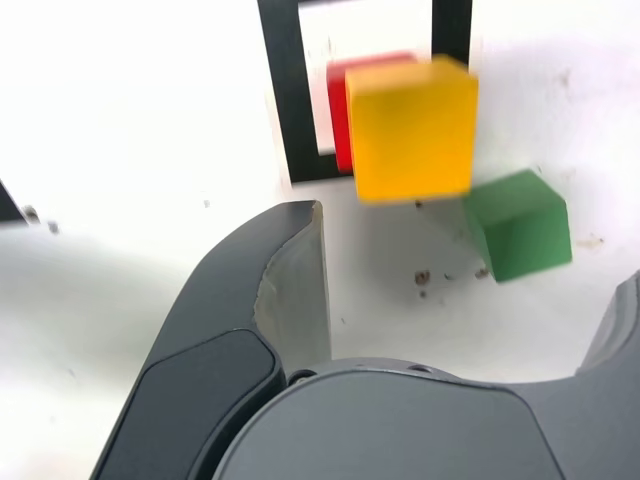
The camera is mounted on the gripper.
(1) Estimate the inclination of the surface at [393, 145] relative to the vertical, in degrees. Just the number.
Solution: 85
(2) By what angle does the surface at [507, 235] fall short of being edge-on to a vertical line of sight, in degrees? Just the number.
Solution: 84
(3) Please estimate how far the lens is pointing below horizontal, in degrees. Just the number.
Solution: 58
